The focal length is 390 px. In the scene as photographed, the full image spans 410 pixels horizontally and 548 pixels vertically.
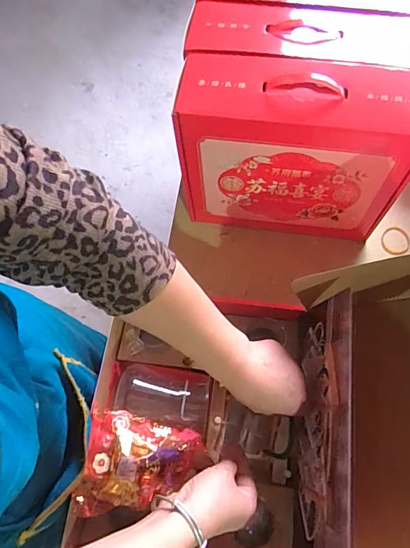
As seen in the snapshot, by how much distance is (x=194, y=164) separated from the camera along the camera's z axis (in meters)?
0.592

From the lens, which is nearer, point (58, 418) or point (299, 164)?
point (58, 418)

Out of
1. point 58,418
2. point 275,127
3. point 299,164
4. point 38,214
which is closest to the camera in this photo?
point 38,214

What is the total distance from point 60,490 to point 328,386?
1.076ft

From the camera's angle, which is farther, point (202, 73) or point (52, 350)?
point (202, 73)

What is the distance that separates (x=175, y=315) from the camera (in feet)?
1.210

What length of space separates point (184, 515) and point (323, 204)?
480mm

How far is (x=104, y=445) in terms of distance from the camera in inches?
19.40

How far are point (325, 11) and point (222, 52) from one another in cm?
17.3

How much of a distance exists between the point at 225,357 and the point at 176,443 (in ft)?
0.540

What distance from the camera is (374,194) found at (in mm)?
585

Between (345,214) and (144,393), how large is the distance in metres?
0.431

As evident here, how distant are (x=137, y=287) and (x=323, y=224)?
1.478 ft

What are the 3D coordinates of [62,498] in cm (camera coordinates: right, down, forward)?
(-15.9, 25.1, 44.4)

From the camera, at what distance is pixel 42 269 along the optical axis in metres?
0.286

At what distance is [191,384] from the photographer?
58.7 centimetres

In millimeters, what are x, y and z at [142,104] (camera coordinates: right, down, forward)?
(-294, -809, 1856)

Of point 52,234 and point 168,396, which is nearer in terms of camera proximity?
point 52,234

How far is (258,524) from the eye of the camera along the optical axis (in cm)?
49.0

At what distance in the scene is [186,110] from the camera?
501 millimetres

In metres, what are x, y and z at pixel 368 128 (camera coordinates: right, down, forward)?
(0.207, -0.183, 0.473)

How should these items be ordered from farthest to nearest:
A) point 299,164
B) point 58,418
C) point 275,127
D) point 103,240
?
point 299,164 → point 275,127 → point 58,418 → point 103,240

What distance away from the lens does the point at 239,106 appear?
50.1cm
